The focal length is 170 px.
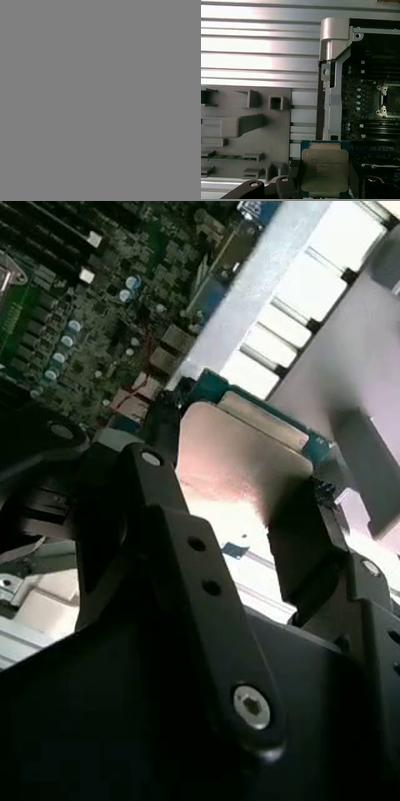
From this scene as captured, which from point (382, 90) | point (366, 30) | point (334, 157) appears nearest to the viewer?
point (334, 157)

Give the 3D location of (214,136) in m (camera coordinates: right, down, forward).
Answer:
(-0.190, 0.083, 0.393)

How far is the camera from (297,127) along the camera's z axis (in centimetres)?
39.5

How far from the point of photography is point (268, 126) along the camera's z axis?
1.295ft

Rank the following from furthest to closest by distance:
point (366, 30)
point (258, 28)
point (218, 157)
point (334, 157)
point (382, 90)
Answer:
point (258, 28), point (218, 157), point (382, 90), point (366, 30), point (334, 157)

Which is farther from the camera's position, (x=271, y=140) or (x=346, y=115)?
(x=271, y=140)

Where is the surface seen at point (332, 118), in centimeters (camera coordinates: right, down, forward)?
(4.2, 2.5, 22.0)

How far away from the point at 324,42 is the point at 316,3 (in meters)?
0.224

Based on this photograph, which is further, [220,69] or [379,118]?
[220,69]

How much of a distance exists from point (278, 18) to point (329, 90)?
265 mm

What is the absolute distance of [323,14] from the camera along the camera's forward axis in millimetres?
402

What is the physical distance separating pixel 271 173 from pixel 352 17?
0.401 meters

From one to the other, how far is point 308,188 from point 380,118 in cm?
26.9

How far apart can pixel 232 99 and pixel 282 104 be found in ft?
0.429

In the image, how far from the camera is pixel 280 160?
39.0 centimetres

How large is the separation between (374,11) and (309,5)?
156 millimetres

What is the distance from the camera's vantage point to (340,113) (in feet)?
0.717

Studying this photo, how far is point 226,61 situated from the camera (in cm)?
41.6

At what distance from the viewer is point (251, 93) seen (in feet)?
1.209

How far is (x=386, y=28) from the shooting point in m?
0.219

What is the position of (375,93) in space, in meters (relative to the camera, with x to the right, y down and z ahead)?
(0.164, -0.013, 0.361)

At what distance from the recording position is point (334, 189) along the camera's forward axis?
148 millimetres
